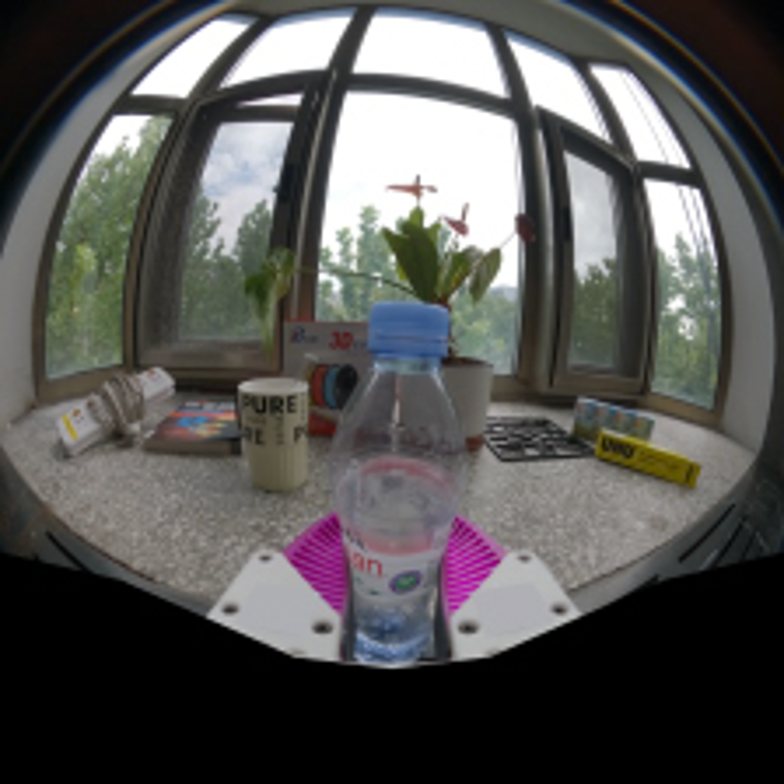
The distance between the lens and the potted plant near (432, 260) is 45.7 cm.
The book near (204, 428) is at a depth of 46.6 cm.
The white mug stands 13.0 cm high.
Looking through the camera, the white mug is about 32.7 cm away.
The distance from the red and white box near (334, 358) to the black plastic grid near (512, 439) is 38.3 cm.
